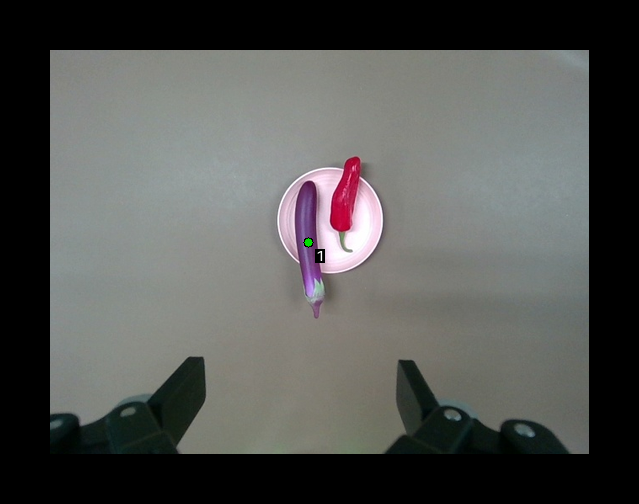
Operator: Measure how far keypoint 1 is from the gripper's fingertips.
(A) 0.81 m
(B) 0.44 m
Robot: (B) 0.44 m
